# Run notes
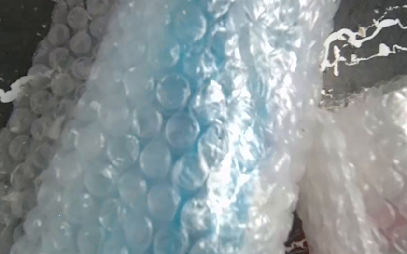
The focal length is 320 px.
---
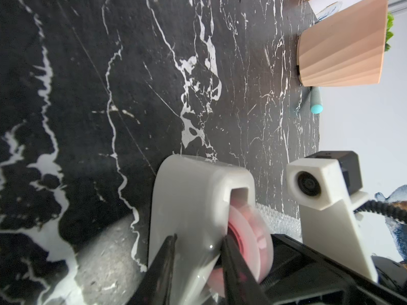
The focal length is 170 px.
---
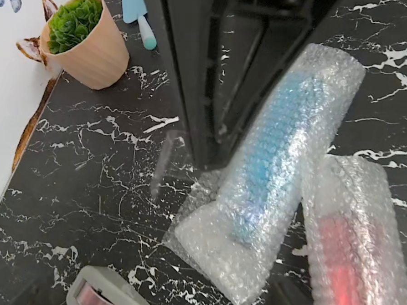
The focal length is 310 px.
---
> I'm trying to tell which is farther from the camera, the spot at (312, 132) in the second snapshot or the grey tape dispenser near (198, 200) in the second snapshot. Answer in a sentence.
Looking at the spot at (312, 132) in the second snapshot and the grey tape dispenser near (198, 200) in the second snapshot, the one further back is the spot at (312, 132) in the second snapshot.
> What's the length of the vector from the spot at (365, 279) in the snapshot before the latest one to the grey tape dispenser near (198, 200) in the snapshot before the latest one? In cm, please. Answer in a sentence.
The real-world distance between the spot at (365, 279) in the snapshot before the latest one and the grey tape dispenser near (198, 200) in the snapshot before the latest one is approximately 11.8 cm.
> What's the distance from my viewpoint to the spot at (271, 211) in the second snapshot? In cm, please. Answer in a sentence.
The scene depth at the spot at (271, 211) in the second snapshot is 28.8 cm.
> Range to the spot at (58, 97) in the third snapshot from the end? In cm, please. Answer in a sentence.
The spot at (58, 97) in the third snapshot from the end is at a depth of 14.4 cm.
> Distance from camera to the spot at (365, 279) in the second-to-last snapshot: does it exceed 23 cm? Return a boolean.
False
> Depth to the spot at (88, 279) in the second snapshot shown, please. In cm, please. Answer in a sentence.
The distance from the camera to the spot at (88, 279) in the second snapshot shown comes out to 8.9 cm.
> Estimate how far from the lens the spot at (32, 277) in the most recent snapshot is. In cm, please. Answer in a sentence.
The spot at (32, 277) in the most recent snapshot appears at a camera distance of 45.5 cm.
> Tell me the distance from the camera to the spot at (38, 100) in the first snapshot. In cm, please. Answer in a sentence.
The spot at (38, 100) in the first snapshot appears at a camera distance of 14.3 cm.
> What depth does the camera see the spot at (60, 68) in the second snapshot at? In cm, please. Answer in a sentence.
The camera sees the spot at (60, 68) in the second snapshot at a depth of 7.5 cm.
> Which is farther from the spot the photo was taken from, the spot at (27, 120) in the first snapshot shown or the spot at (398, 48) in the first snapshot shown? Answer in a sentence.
Of the spot at (27, 120) in the first snapshot shown and the spot at (398, 48) in the first snapshot shown, the more distant from the viewpoint is the spot at (398, 48) in the first snapshot shown.
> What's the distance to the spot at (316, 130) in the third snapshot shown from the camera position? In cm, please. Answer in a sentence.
Relative to the camera, the spot at (316, 130) in the third snapshot shown sits at a depth of 38.2 cm.
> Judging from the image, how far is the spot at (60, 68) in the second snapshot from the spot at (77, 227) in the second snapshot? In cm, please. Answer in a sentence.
Measured point to point, the spot at (60, 68) in the second snapshot and the spot at (77, 227) in the second snapshot are 7.1 cm apart.
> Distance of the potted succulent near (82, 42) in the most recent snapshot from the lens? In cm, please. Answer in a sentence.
The depth of the potted succulent near (82, 42) in the most recent snapshot is 44.9 cm.
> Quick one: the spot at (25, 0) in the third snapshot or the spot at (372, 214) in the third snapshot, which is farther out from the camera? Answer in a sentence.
Depth comparison of the spot at (372, 214) in the third snapshot and the spot at (25, 0) in the third snapshot: the farther is the spot at (25, 0) in the third snapshot.
